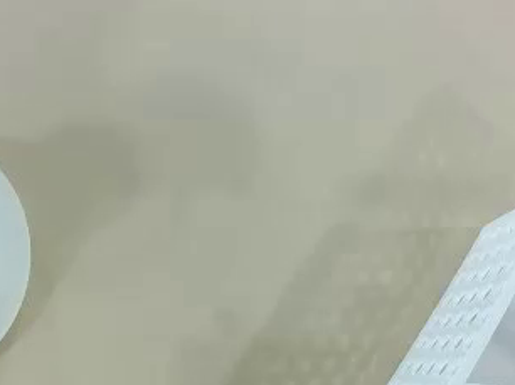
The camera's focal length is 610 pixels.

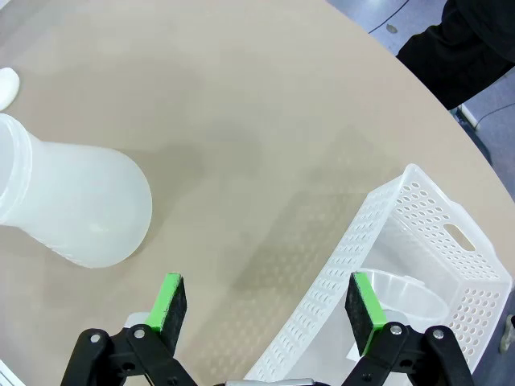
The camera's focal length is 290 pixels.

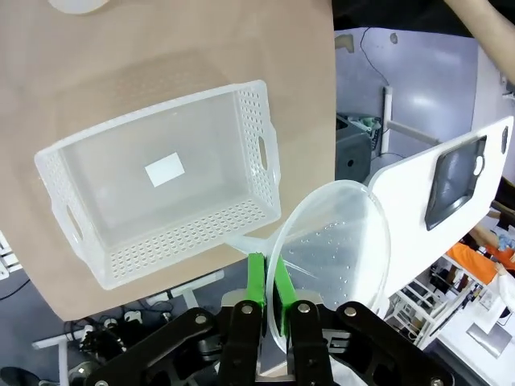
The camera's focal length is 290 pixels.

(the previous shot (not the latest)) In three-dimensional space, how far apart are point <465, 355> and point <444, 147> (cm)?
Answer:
25.9 centimetres
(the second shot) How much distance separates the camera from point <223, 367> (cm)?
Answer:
24.0 centimetres
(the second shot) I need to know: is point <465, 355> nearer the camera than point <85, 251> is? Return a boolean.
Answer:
False
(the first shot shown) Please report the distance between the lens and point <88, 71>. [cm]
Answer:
26.7 centimetres
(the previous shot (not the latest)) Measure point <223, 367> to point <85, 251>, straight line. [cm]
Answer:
16.4 centimetres
